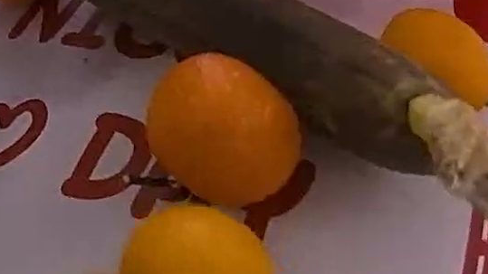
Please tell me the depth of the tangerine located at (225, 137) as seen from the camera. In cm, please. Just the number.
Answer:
12.4
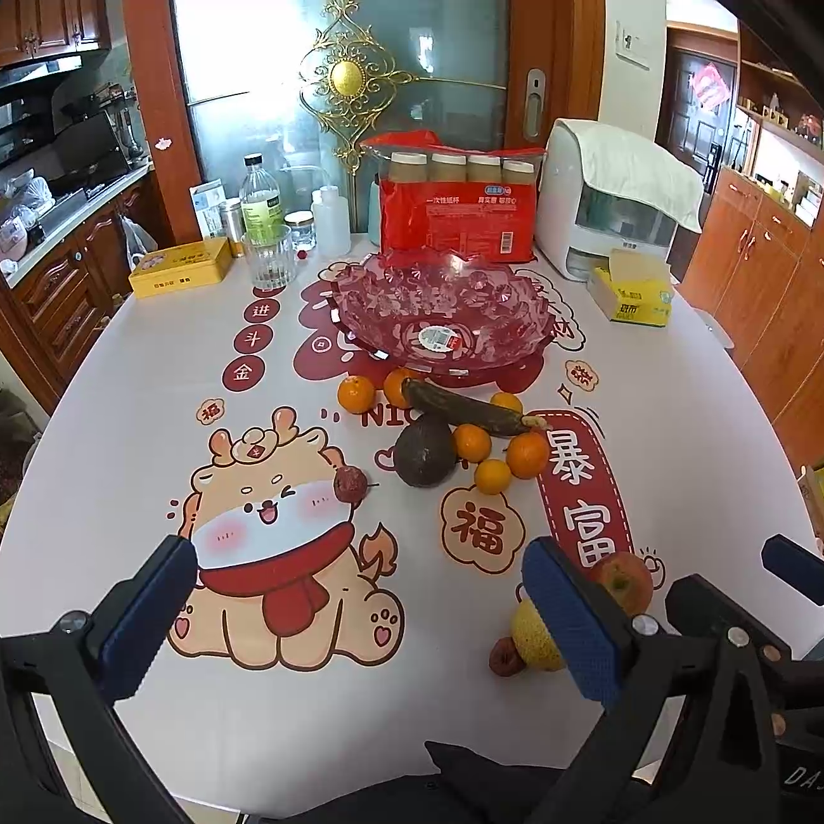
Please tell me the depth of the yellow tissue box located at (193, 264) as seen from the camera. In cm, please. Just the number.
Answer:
58.7
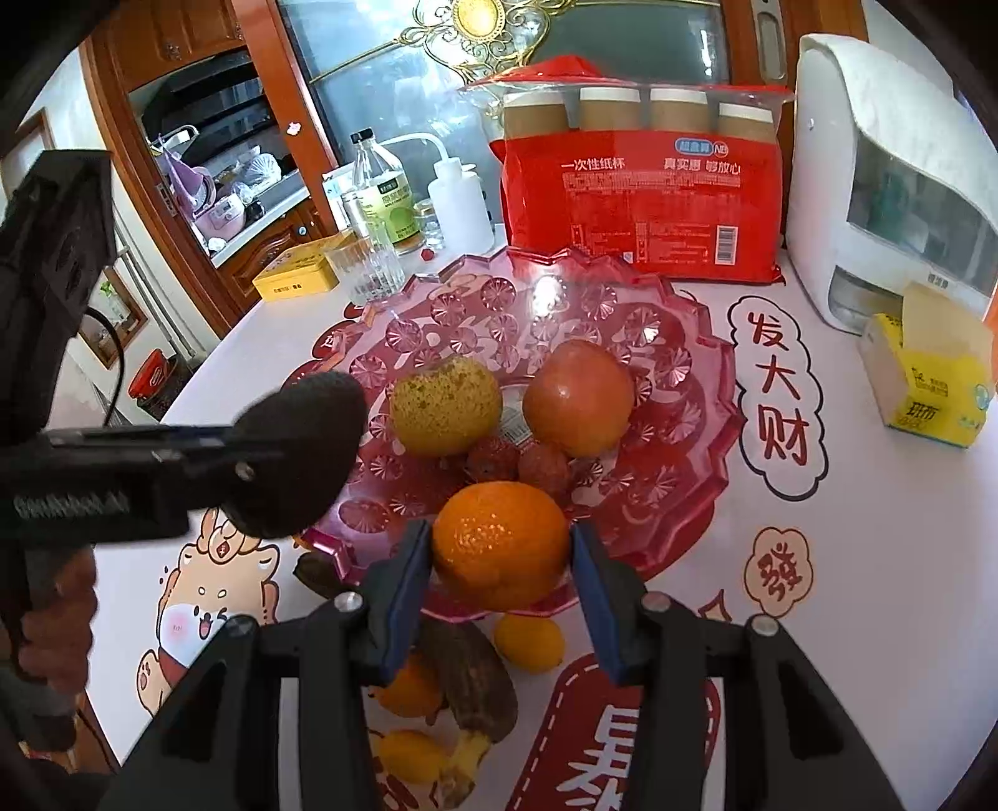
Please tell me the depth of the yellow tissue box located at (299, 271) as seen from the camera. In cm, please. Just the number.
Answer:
46.9
